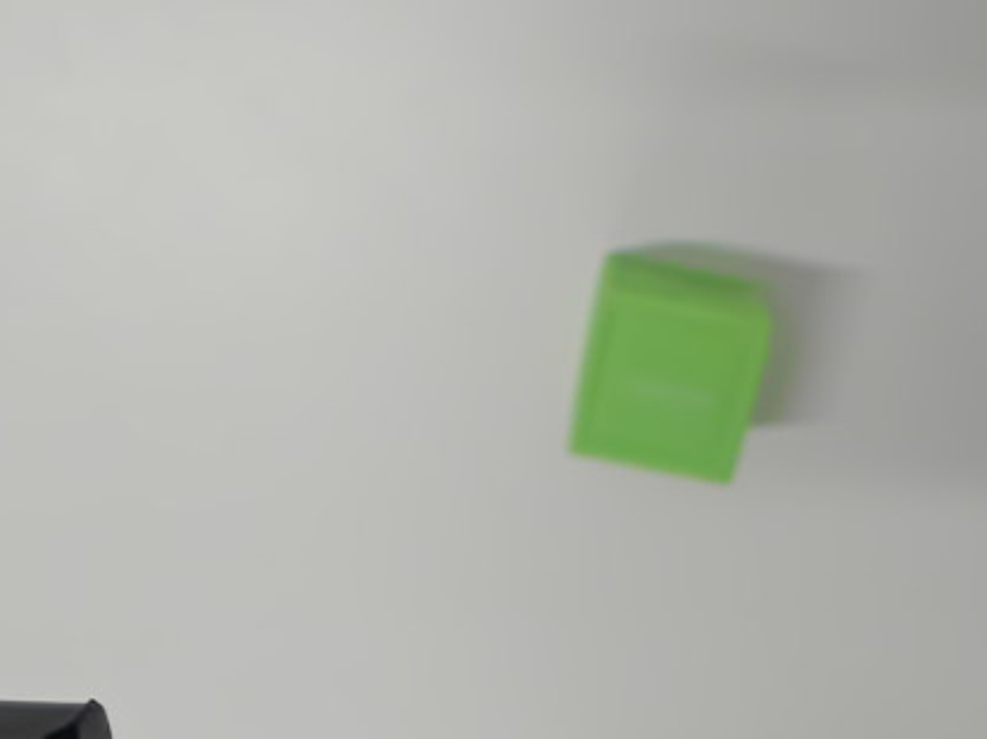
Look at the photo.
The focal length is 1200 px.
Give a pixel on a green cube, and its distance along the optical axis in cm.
(669, 369), 37.1 cm
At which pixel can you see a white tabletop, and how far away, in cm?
(265, 326), 42.5 cm
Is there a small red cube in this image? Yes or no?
no
